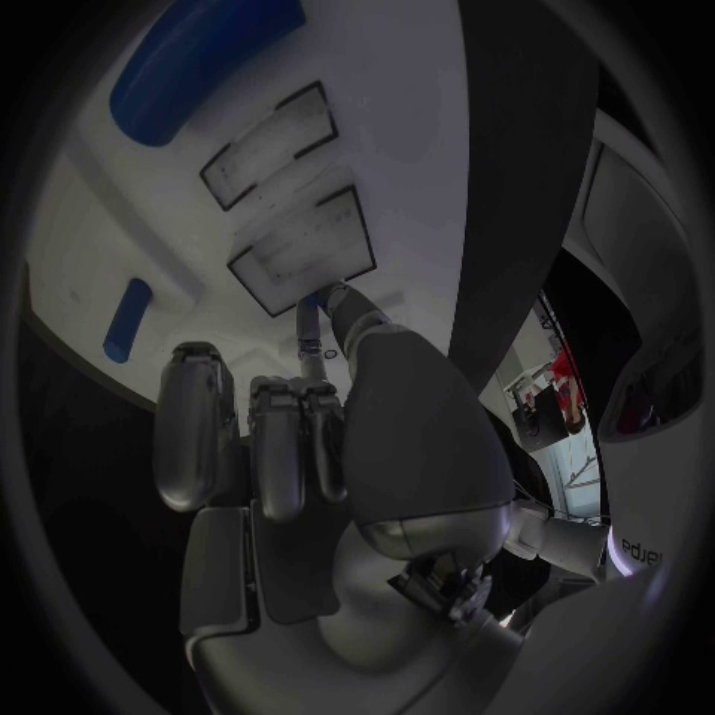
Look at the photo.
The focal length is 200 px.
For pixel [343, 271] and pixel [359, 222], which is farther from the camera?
pixel [343, 271]

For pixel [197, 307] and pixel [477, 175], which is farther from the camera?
pixel [197, 307]

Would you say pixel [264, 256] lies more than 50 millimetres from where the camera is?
yes

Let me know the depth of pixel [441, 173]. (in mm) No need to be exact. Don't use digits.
eighty-three millimetres

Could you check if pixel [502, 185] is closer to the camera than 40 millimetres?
no

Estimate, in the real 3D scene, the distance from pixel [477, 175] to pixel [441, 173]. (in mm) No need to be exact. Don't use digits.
twenty-five millimetres

